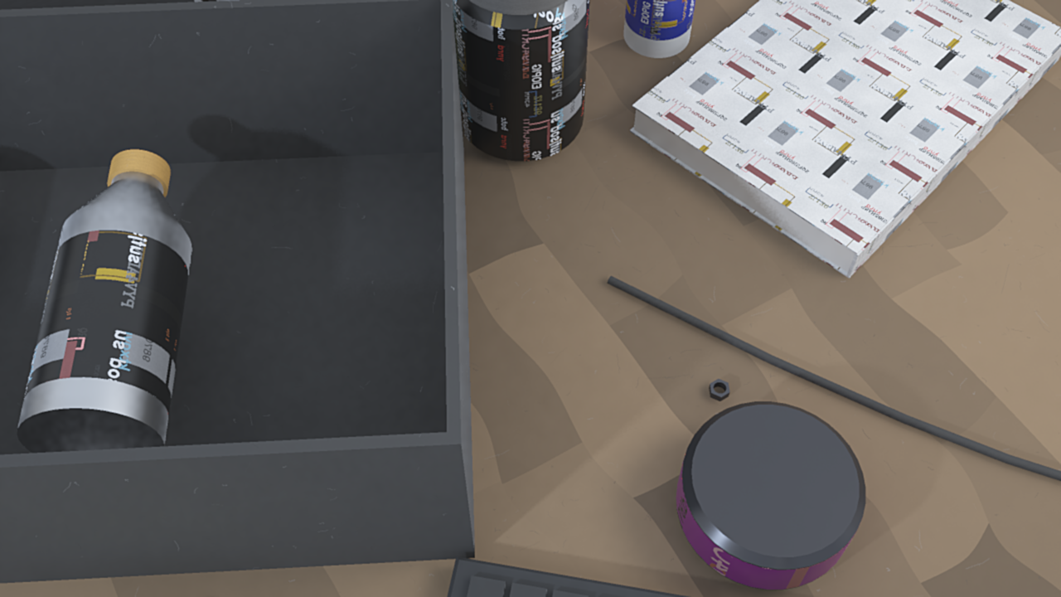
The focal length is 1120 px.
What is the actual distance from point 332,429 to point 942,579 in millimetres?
304

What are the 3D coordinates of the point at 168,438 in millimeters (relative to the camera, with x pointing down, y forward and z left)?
(71, 567, 183)

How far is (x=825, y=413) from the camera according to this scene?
577mm

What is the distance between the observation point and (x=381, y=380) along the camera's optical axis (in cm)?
58.5

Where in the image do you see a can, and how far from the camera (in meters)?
(769, 495), 0.514 meters

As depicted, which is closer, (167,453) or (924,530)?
(167,453)

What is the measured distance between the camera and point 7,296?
616 mm

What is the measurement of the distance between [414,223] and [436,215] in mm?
13

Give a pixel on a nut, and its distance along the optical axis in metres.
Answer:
(721, 385), 0.583 metres

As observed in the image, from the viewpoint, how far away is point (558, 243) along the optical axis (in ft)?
2.095

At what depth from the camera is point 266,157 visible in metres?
0.669

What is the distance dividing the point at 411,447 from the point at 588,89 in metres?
0.341

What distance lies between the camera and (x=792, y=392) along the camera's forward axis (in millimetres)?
584

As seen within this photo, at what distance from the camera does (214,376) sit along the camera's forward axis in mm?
587

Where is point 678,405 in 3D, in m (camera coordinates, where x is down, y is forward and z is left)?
(0.056, 0.580, -0.076)

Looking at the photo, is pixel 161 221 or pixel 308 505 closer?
pixel 308 505

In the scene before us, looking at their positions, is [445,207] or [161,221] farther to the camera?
[161,221]

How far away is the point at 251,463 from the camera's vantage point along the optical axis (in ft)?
1.440

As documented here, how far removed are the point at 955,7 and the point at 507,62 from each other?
31.0cm
